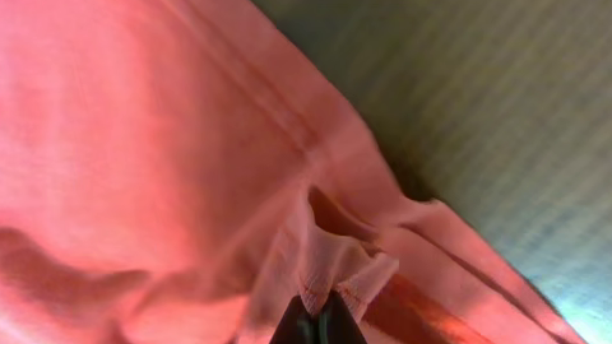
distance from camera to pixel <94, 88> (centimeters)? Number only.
13
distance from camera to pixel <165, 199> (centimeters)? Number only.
12
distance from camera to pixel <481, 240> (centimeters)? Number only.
10
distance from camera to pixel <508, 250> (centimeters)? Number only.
10
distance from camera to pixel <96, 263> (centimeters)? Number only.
13
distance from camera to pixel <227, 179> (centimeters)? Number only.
12
